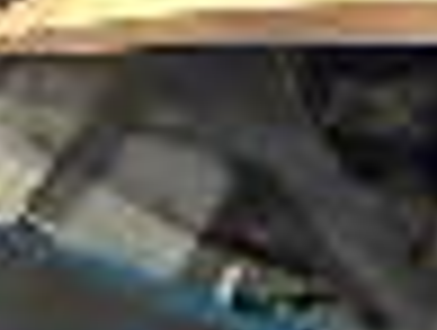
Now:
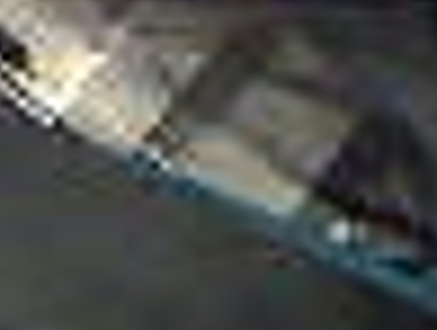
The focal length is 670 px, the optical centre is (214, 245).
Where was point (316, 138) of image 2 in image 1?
[196, 185]
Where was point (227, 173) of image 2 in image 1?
[99, 227]
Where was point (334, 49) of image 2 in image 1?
[192, 100]
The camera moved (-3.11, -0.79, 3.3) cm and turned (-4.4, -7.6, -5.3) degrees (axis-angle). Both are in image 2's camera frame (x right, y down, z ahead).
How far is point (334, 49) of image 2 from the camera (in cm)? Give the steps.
Match in image 1: (192, 100)
Lens distortion: too large to triangulate
Depth ~ 54.7 cm
